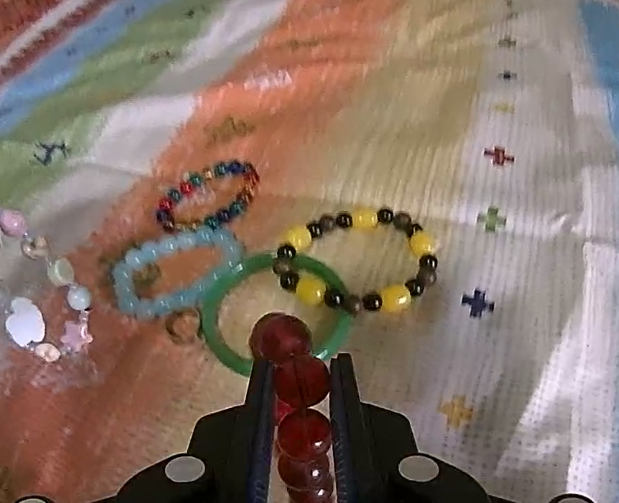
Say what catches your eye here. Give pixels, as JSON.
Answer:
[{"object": "pastel charm bracelet", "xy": [40, 292]}]

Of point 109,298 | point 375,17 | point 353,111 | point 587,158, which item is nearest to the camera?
point 109,298

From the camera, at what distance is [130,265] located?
276 millimetres

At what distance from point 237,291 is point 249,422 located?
0.552 ft

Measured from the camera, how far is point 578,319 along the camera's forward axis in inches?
8.61

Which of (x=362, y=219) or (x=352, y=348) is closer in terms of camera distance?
(x=352, y=348)

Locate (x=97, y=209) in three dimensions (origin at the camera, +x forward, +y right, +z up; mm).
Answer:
(315, -141, 28)

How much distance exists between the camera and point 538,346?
21.3 cm

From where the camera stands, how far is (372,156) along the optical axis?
12.40 inches

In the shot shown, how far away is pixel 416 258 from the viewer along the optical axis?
259 millimetres

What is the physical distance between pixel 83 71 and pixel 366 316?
0.407 meters

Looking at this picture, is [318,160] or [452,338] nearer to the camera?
[452,338]

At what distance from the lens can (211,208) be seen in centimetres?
30.4

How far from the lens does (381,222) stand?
27.6cm

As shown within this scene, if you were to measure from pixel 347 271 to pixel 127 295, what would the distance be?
0.392ft

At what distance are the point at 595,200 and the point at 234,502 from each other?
27.3cm

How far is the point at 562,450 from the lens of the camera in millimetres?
180

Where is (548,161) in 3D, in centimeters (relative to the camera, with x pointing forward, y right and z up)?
(29.2, 15.1, 5.7)
